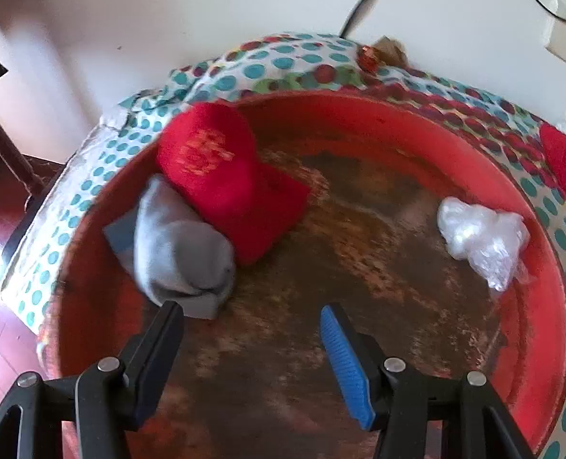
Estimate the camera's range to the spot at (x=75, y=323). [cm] 12.8 cm
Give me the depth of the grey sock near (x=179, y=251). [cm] 13.7 cm
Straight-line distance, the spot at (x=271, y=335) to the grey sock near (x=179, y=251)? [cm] 6.8 cm
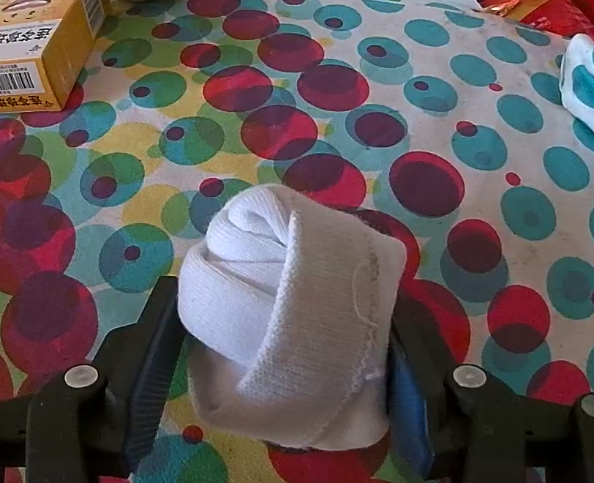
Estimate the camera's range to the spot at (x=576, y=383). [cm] 11.9 cm
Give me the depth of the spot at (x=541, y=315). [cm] 13.1 cm
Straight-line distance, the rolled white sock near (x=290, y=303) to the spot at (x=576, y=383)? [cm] 10.3 cm
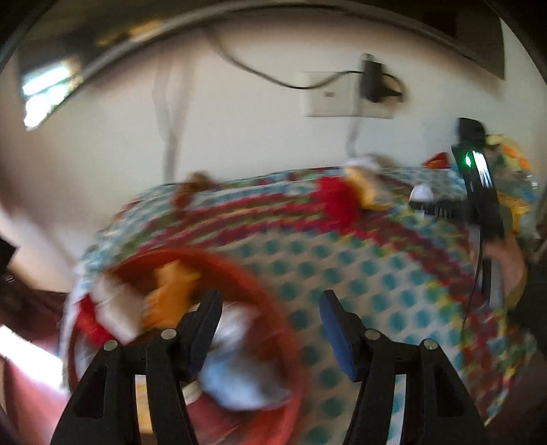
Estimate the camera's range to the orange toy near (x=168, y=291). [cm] 20.6 cm
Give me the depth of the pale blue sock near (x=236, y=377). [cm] 14.4 cm
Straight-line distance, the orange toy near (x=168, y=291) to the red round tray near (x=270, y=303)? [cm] 11.3 cm
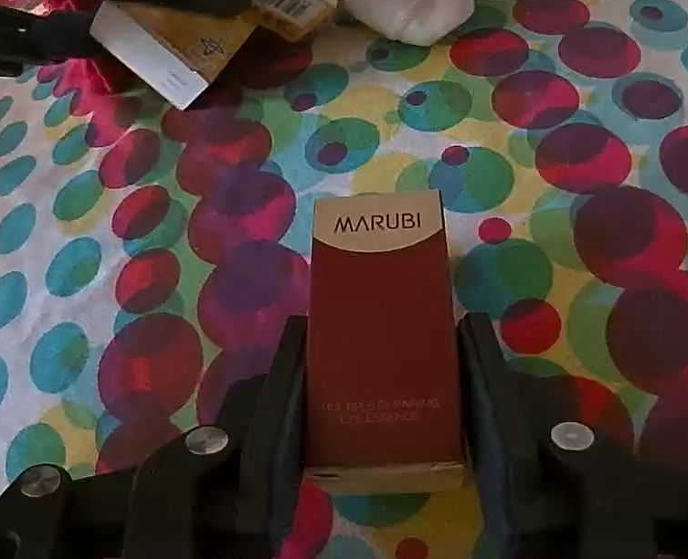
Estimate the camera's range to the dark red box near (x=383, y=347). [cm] 10.3 cm
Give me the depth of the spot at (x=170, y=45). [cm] 17.4 cm
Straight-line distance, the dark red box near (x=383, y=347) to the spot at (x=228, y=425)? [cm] 3.2 cm
